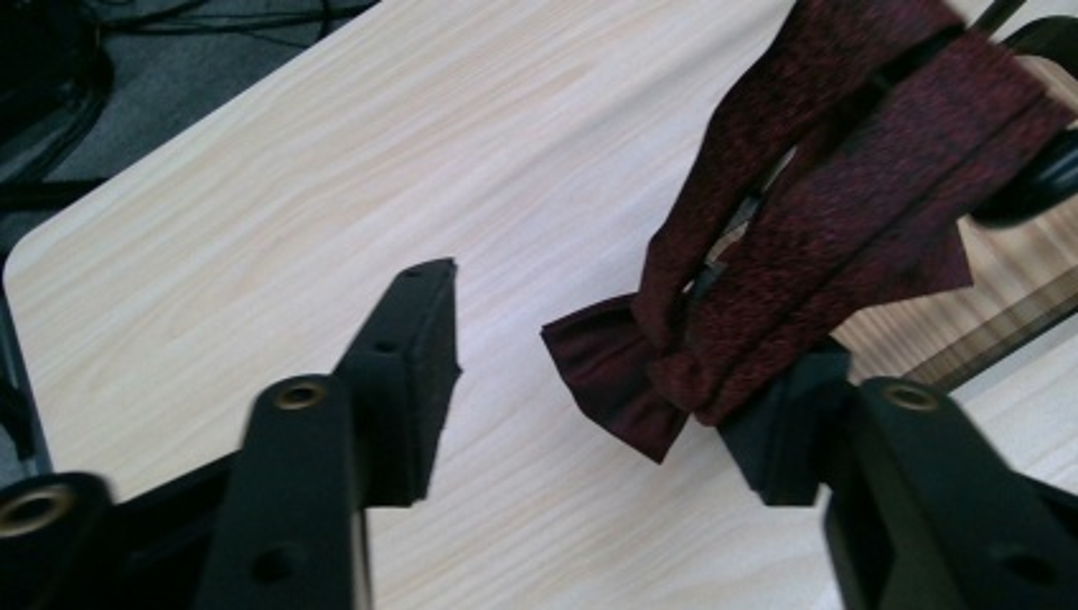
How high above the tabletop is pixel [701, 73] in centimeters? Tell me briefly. Its height is 0.0 centimeters.
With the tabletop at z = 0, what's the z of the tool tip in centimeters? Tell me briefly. The drop is 14.0 centimeters.
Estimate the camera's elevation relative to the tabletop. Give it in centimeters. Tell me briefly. The camera is at 24.8 centimeters.
